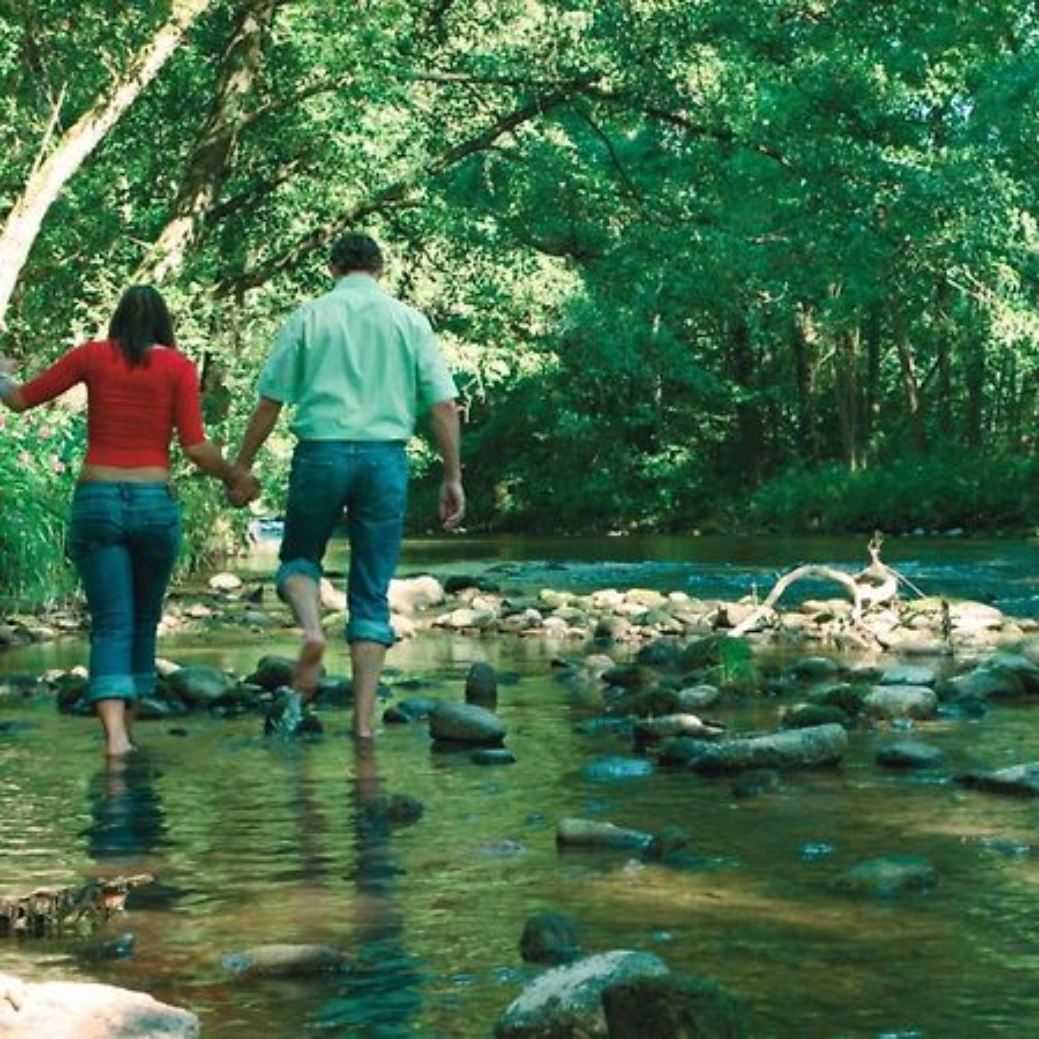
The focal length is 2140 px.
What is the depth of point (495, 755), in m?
8.039
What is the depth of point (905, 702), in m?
9.367
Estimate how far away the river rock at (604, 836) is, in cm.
609.0
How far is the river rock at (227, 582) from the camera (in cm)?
2115.6
